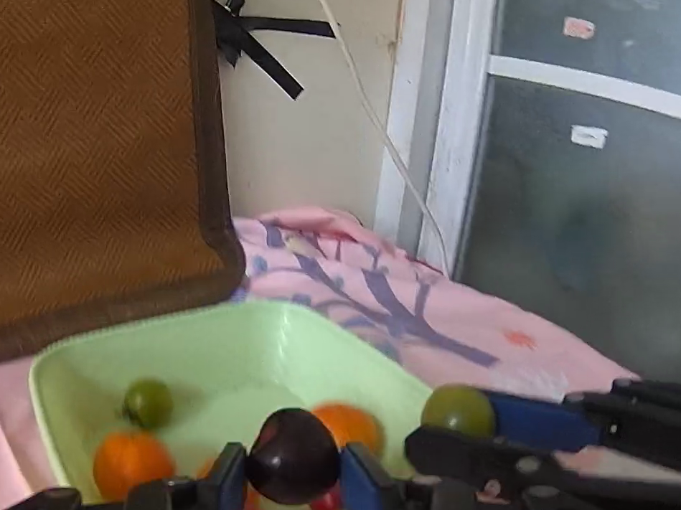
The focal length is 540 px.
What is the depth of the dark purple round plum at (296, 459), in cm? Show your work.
Real span ~ 2.5 cm
Endpoints: (275, 501), (317, 418)
Apparent span = sqrt((317 - 275)**2 + (501 - 418)**2) = 93 px
Depth = focal length * real span / apparent span = 540 * 2.5 / 93 = 14.5 cm
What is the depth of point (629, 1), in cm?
37.5
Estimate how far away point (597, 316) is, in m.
0.521
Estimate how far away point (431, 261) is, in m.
0.646
